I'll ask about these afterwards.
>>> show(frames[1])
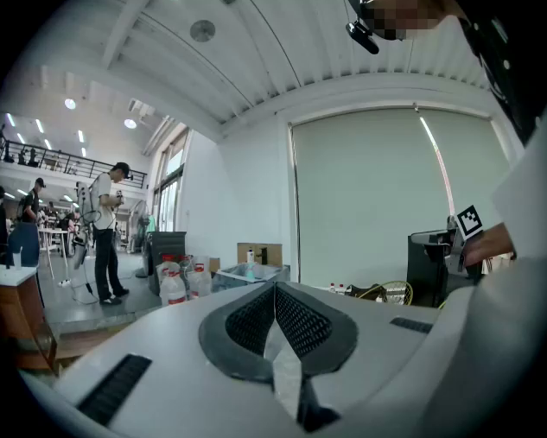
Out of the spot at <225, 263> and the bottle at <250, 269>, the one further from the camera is the spot at <225, 263>.
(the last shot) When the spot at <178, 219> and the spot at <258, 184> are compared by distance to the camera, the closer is the spot at <258, 184>.
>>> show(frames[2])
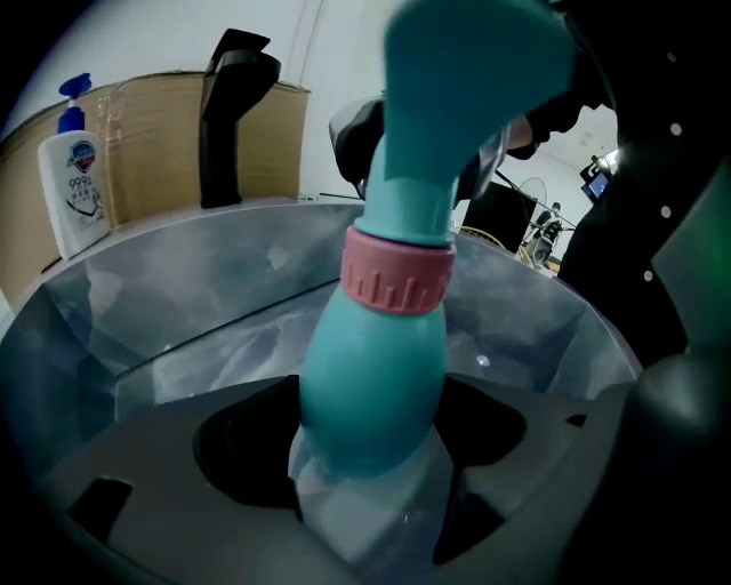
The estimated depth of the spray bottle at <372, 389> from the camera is 0.05 meters.
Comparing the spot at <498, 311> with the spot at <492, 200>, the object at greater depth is the spot at <492, 200>.
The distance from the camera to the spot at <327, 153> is 0.52 meters.
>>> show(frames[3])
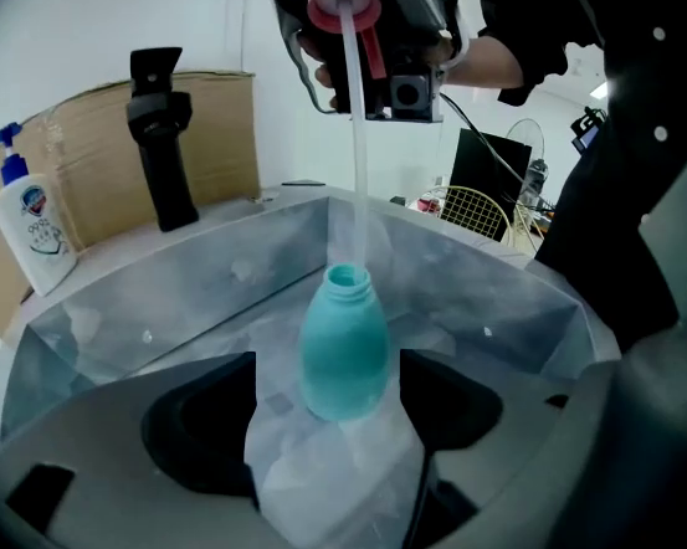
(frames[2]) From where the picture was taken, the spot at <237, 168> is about 0.15 meters away.
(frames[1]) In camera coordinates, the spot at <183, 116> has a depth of 1.27 meters.
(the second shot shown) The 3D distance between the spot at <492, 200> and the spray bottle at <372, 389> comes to 1.26 meters.
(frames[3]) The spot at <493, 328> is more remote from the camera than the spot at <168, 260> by 0.06 meters.
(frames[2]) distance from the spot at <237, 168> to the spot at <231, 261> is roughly 0.12 meters
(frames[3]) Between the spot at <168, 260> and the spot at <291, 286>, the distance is 0.19 meters.
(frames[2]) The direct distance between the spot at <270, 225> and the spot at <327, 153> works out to 0.55 meters.
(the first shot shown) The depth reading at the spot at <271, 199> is 1.42 meters.
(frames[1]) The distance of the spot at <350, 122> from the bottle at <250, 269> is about 2.08 meters.
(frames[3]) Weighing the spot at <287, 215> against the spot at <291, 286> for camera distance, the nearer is the spot at <287, 215>.
